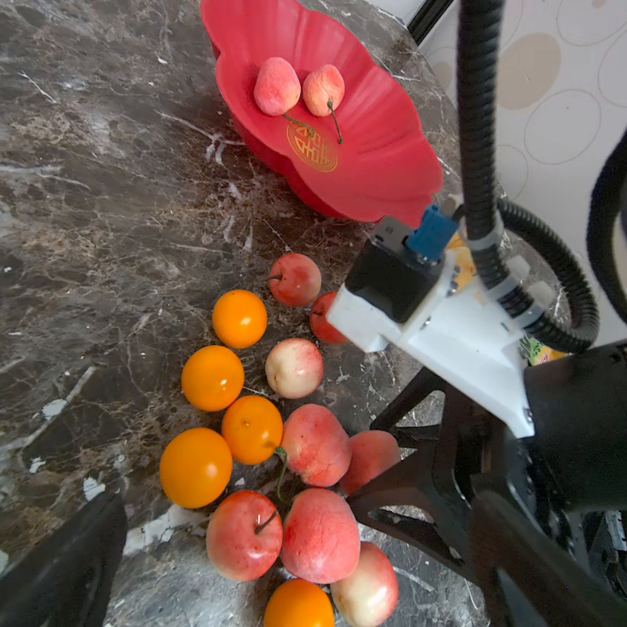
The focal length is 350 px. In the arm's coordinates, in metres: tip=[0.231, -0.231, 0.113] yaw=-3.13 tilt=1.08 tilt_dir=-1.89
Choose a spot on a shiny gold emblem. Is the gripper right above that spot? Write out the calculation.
Shiny gold emblem: at (309, 144)
Where the gripper would land: (186, 518)
Gap right in the image: about 0.072 m
Gap up in the image: about 0.302 m
Image right, in the arm's axes = (cos(yaw), sin(yaw)) = (cos(-3.13), sin(-3.13)) = (-1.000, -0.012)
Image up, in the arm's axes = (-sin(yaw), cos(yaw)) = (0.012, -1.000)
Move = gap right * image right + gap up * image up = 0.072 * (-1.000, -0.012) + 0.302 * (0.012, -1.000) = (-0.068, -0.303) m
Goal = tip + move = (0.231, -0.231) + (-0.068, -0.303) = (0.163, -0.534) m
Length of the move = sqrt((-0.068)^2 + (-0.303)^2) = 0.311 m
Lined up (within 0.02 m)? 0.311 >= 0.02, so no
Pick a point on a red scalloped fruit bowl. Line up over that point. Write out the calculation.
Red scalloped fruit bowl: at (375, 177)
Where the gripper would land: (186, 518)
Gap right in the image: about 0.151 m
Gap up in the image: about 0.300 m
Image right, in the arm's axes = (cos(yaw), sin(yaw)) = (cos(-3.13), sin(-3.13)) = (-1.000, -0.012)
Image up, in the arm's axes = (-sin(yaw), cos(yaw)) = (0.012, -1.000)
Move = gap right * image right + gap up * image up = 0.151 * (-1.000, -0.012) + 0.300 * (0.012, -1.000) = (-0.147, -0.302) m
Goal = tip + move = (0.231, -0.231) + (-0.147, -0.302) = (0.084, -0.533) m
Length of the move = sqrt((-0.147)^2 + (-0.302)^2) = 0.336 m
Lined up before the move (within 0.02 m)? 0.336 >= 0.02, so no
